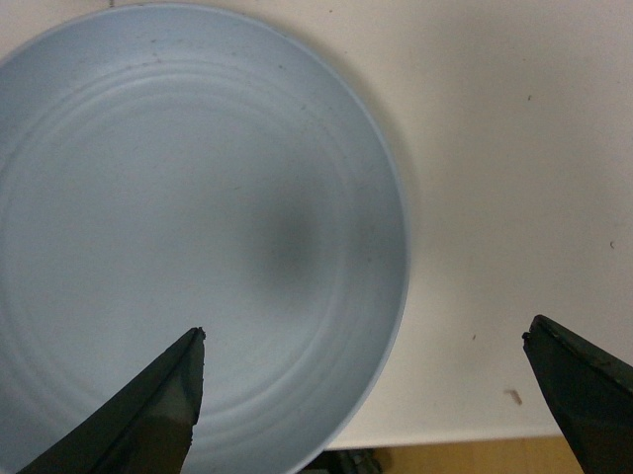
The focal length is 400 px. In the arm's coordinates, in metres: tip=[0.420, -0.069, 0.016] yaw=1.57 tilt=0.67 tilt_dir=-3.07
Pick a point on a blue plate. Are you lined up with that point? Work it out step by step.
Blue plate: at (188, 237)
Where the gripper would land if it went straight down: (343, 316)
Offset right in the image ≈ -0.077 m
Offset up in the image ≈ 0.038 m
Image right, in the arm's axes = (cos(yaw), sin(yaw)) = (cos(1.57), sin(1.57)) = (0.001, 1.000)
Image up, in the arm's axes = (-sin(yaw), cos(yaw)) = (-1.000, 0.001)
Move = offset right × image right + offset up × image up = -0.077 × (0.001, 1.000) + 0.038 × (-1.000, 0.001) = (-0.038, -0.077) m
New position = tip + move = (0.420, -0.069) + (-0.038, -0.077) = (0.382, -0.146) m
Distance to move = √((-0.038)² + (-0.077)²) = 0.086 m
Lined up (within 0.02 m)? 0.086 ≥ 0.02, so no
